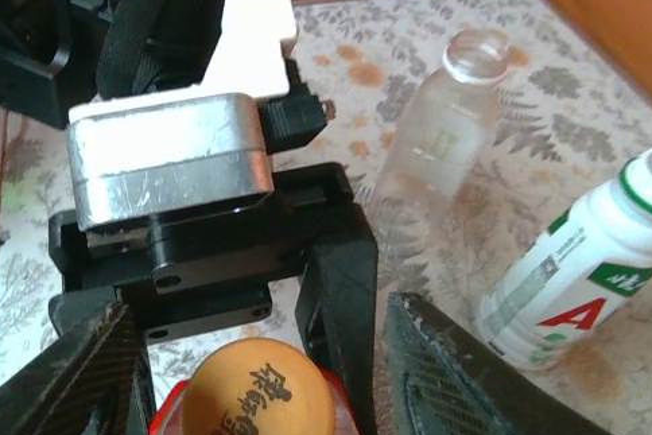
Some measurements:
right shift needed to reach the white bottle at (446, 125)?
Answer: Yes.
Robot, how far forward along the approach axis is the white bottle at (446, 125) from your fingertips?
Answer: 253 mm.
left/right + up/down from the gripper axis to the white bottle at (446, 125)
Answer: 131 mm to the right; 77 mm down.
